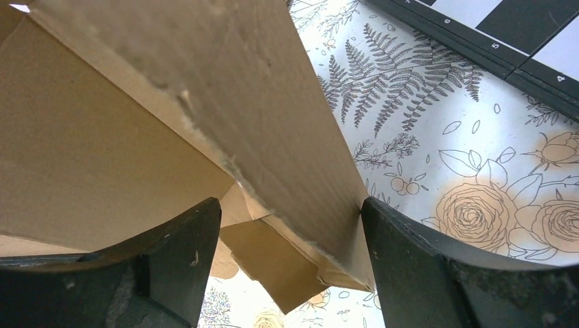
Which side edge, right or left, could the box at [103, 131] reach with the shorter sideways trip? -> left
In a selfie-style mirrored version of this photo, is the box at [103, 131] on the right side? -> yes
